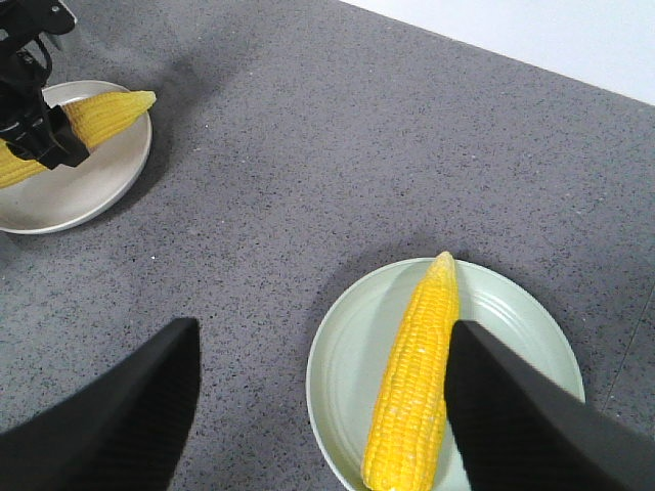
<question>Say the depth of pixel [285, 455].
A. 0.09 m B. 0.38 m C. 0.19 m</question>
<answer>B.</answer>
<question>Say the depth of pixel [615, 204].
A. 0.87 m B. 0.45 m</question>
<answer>B.</answer>
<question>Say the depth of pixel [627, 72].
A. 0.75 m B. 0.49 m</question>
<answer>B.</answer>
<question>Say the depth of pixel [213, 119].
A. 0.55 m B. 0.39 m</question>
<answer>A.</answer>
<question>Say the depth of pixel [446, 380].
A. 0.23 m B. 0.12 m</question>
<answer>B.</answer>
